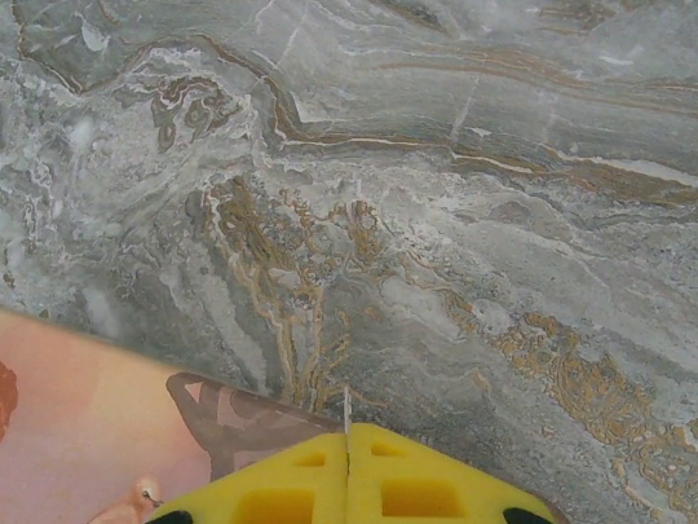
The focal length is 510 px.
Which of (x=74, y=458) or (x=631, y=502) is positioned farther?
(x=631, y=502)

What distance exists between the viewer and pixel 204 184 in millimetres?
262

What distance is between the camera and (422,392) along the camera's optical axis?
0.685 ft

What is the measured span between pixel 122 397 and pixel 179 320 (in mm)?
109

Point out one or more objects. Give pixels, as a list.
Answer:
- key (347, 408)

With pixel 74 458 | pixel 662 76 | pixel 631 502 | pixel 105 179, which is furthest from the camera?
pixel 105 179

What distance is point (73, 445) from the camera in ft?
0.429

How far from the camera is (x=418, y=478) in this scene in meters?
0.072

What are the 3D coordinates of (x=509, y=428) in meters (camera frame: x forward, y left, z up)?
(0.198, -0.063, -0.065)

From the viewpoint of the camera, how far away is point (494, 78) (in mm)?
248

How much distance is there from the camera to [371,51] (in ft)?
0.877

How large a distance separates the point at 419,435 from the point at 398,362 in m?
0.030

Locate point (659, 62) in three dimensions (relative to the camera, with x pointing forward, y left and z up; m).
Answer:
(0.233, -0.143, 0.092)

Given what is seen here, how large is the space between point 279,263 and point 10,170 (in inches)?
7.21

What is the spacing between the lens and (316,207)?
0.245m

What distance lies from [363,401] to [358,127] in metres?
0.133

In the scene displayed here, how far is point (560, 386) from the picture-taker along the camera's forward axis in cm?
19.9

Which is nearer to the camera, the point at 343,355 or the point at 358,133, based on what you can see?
the point at 343,355
